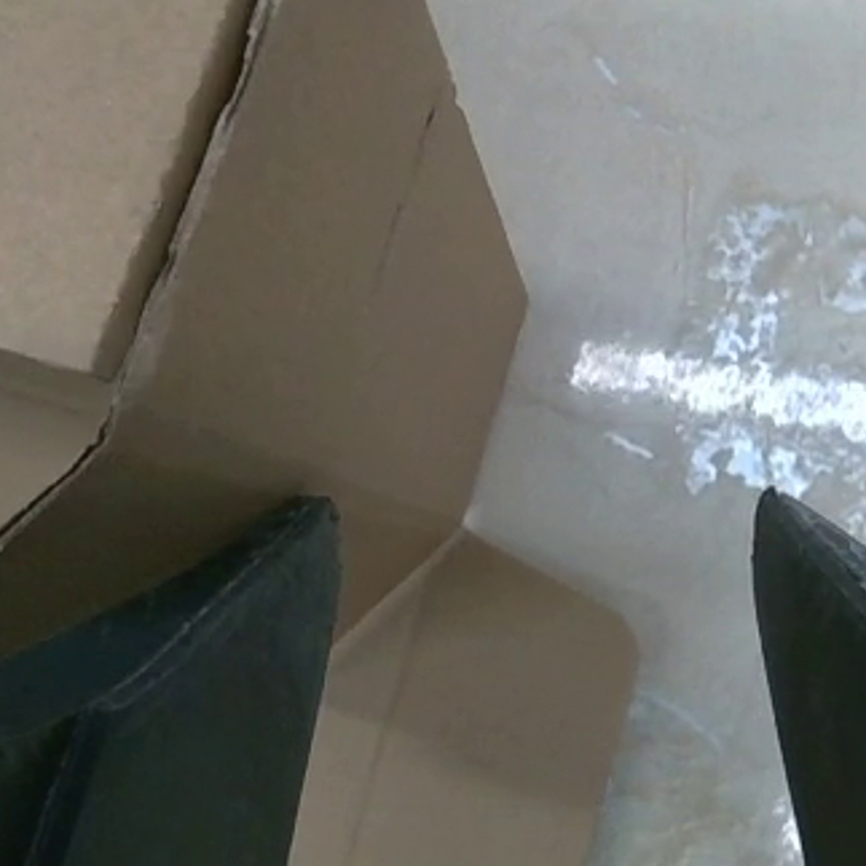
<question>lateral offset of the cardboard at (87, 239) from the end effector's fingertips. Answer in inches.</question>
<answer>1.6 inches to the left.</answer>
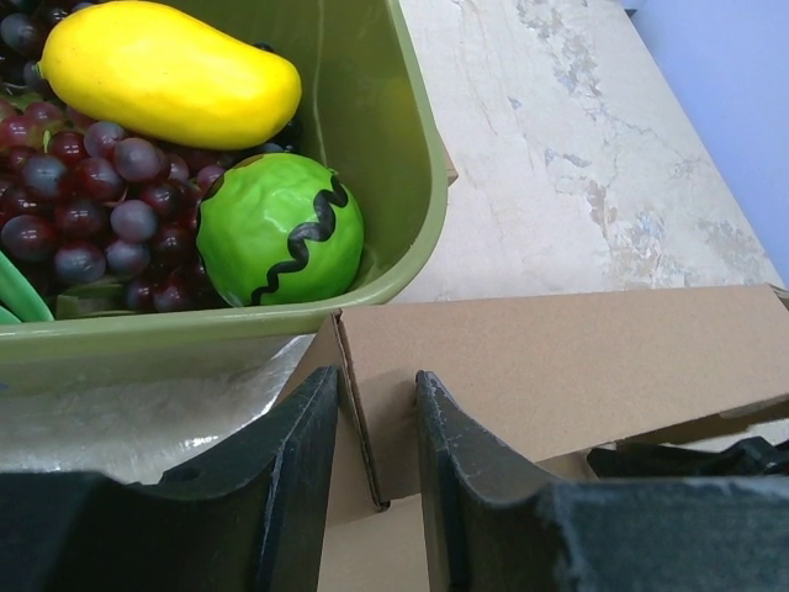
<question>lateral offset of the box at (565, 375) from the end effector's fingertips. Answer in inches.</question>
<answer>2.6 inches to the right.</answer>
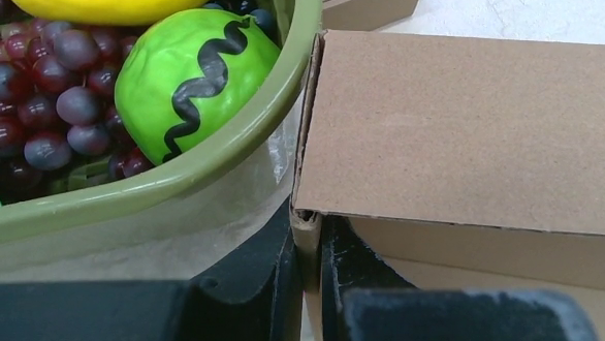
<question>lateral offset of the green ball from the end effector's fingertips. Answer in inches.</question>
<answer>1.9 inches to the left.</answer>
